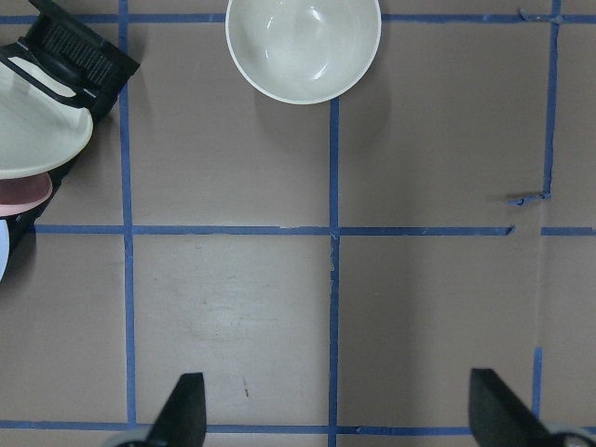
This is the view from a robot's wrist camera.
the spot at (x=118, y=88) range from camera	18.8 in
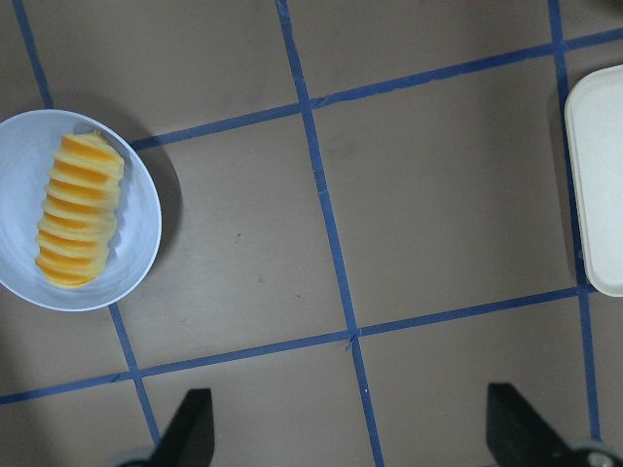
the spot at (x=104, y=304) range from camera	17.8 in
